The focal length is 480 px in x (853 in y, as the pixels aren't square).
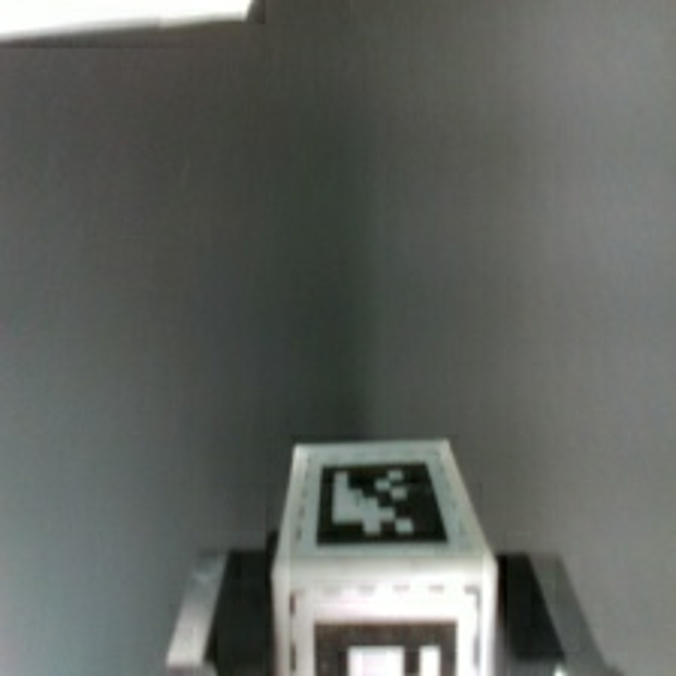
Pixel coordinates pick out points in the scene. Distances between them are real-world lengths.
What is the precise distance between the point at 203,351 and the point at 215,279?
12mm

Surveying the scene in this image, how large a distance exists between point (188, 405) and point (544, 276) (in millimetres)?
103

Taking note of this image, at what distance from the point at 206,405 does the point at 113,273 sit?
0.033 meters

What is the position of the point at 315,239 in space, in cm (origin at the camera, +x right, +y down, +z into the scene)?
(-0.8, -1.5, 13.2)

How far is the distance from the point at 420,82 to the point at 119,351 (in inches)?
3.67

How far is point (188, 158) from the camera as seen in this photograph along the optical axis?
0.129 m

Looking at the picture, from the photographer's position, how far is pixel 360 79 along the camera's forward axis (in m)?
0.128

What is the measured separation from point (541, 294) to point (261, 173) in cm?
8.1

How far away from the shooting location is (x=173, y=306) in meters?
0.133

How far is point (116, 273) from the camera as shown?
5.20 inches

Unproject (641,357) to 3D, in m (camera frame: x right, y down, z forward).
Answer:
(0.086, 0.004, 0.138)

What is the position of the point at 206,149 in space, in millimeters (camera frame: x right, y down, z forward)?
(-37, -28, 129)

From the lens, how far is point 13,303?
5.20 inches

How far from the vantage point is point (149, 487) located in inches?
5.41

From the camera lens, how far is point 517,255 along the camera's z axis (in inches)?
5.25

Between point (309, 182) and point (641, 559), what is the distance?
0.383ft

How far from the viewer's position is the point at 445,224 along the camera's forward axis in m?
0.132

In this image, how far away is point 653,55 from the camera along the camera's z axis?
130mm
